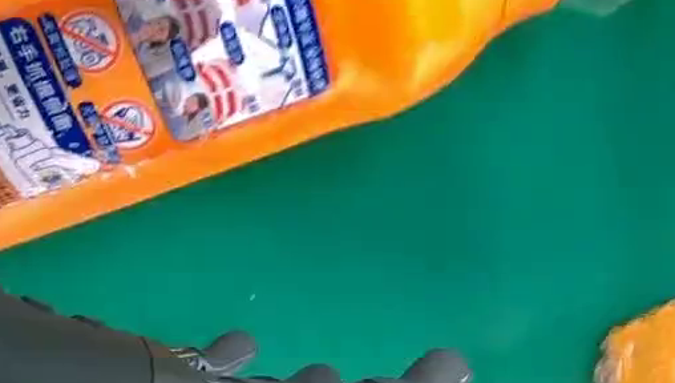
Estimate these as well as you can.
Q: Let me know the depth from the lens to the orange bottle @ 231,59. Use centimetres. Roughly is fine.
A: 17 centimetres
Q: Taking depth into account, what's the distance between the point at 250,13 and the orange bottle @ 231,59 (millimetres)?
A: 13 millimetres
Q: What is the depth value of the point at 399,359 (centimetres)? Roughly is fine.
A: 32 centimetres
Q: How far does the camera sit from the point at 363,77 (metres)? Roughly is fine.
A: 0.18 metres
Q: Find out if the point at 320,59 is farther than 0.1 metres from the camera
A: yes
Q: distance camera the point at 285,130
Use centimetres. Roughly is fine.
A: 19 centimetres
